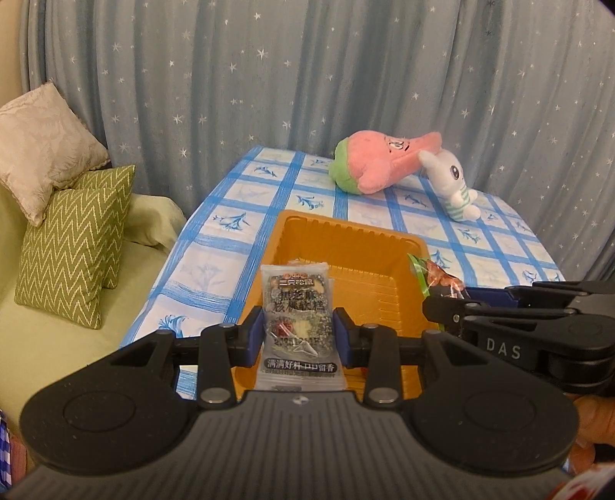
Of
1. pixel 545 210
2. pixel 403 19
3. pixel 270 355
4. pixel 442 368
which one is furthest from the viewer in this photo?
pixel 545 210

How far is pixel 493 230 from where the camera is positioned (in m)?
0.577

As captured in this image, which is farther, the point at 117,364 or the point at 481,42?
the point at 481,42

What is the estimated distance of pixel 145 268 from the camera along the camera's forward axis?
80.8cm

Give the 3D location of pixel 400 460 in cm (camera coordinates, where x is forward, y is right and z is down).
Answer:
(4.0, 1.9, 4.1)

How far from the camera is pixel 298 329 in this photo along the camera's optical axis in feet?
0.455

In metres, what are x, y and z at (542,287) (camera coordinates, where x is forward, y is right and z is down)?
(0.146, 0.171, 0.031)

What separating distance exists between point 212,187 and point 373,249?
68.9 cm

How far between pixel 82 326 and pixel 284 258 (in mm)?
644

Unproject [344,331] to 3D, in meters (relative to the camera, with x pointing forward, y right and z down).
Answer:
(0.112, 0.018, 0.036)

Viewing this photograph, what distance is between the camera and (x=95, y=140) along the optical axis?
2.639 feet

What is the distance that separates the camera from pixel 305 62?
66.0 centimetres

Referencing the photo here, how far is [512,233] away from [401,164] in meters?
0.364

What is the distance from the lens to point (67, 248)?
57.3 centimetres

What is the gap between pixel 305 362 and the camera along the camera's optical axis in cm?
12.9

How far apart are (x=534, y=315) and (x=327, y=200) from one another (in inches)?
19.26

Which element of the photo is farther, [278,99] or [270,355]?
[278,99]

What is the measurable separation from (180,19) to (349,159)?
626 mm

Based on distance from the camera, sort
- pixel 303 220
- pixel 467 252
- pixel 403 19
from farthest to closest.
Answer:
pixel 403 19
pixel 467 252
pixel 303 220

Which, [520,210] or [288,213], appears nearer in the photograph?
[288,213]

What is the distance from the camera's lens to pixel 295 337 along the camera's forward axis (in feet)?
0.447

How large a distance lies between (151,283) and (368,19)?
38.18 inches

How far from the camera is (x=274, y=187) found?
0.589m
